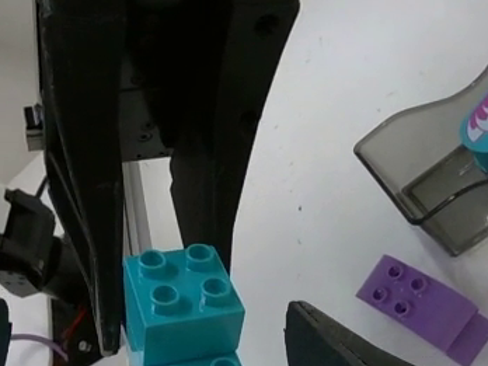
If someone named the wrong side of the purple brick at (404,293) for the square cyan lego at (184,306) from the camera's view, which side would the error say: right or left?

Right.

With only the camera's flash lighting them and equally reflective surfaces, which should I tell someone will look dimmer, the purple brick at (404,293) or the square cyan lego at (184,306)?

The purple brick.

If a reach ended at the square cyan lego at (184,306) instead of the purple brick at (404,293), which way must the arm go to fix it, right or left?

Right.

